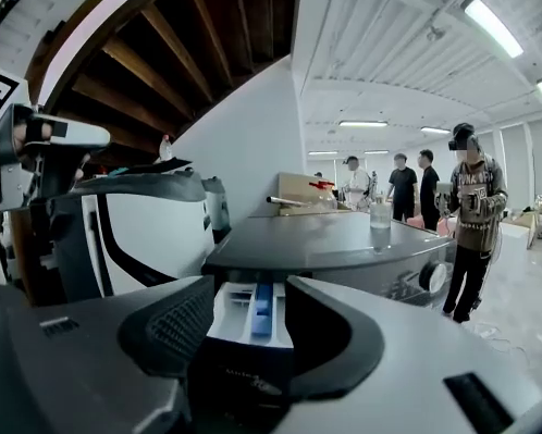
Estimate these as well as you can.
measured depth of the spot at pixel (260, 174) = 164 cm
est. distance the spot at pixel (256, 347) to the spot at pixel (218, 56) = 160 cm
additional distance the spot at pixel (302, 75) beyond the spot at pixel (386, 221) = 112 cm
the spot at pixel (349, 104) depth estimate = 277 cm
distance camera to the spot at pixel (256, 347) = 15 cm
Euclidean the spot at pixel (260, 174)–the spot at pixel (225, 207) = 51 cm
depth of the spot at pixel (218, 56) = 88 cm
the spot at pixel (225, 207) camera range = 143 cm
